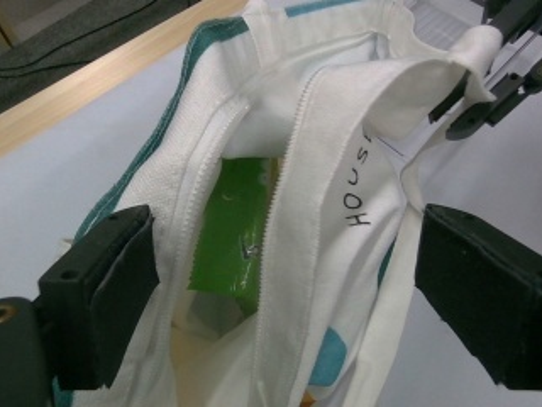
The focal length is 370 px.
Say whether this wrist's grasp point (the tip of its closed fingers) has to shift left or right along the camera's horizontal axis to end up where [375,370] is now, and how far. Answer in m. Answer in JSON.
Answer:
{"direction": "right", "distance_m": 0.065}

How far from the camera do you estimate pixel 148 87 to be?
0.405 m

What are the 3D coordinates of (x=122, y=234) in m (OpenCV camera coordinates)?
(-0.034, 0.007, 0.082)

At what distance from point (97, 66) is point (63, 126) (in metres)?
0.108

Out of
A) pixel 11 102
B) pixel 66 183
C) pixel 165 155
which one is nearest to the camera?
pixel 165 155

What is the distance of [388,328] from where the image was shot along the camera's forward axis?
0.834 feet

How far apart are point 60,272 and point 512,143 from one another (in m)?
0.473

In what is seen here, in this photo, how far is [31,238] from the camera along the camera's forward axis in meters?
0.311

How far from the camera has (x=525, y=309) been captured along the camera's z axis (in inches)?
2.66

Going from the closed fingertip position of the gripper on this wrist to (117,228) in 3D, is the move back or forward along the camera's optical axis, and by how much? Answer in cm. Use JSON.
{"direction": "back", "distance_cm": 2.9}

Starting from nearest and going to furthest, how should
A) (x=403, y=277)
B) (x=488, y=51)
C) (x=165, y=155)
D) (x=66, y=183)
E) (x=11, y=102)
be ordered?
(x=165, y=155), (x=488, y=51), (x=403, y=277), (x=66, y=183), (x=11, y=102)

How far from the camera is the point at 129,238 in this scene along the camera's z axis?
8.3 centimetres

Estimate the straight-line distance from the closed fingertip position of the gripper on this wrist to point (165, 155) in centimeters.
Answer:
4.7

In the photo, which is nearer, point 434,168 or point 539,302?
point 539,302

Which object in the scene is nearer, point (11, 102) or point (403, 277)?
point (403, 277)

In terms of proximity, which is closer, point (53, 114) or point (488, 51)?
point (488, 51)

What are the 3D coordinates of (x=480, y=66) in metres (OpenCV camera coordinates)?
(0.104, -0.068, 0.189)

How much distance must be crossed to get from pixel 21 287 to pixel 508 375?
335 mm

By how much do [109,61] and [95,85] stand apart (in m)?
0.042

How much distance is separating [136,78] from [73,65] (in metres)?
1.125

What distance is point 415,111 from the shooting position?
0.185 meters

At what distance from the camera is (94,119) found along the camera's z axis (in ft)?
1.239

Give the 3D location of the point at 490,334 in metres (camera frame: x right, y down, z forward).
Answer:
(0.044, 0.027, 0.077)

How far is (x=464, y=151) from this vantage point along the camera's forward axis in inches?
15.98

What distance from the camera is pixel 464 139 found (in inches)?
16.27

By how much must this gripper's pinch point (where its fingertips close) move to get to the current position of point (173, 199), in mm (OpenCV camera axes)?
(-33, -9, 0)

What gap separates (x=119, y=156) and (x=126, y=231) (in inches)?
12.00
